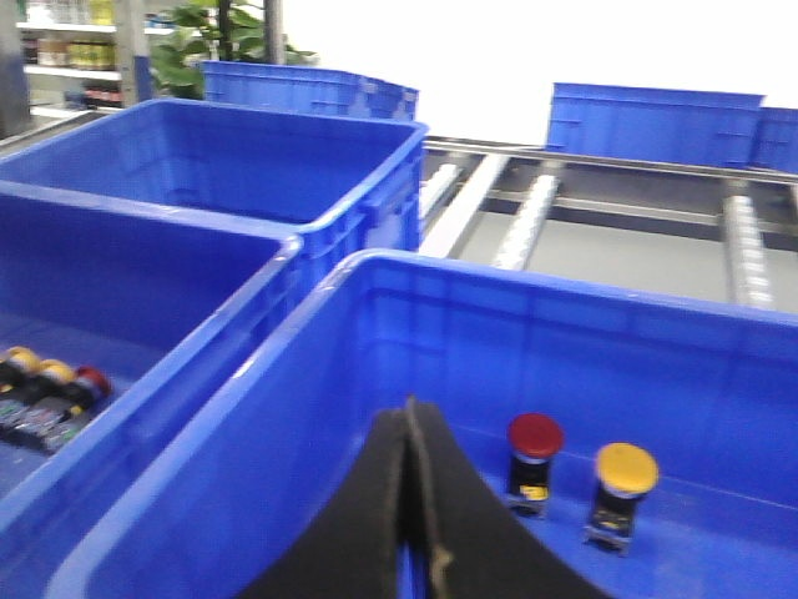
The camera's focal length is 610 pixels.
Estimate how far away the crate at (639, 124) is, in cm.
88.7
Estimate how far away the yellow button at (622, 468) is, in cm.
35.0
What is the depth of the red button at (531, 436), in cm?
39.5
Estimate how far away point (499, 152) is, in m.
1.023
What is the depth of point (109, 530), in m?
0.239
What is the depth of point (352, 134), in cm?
72.4
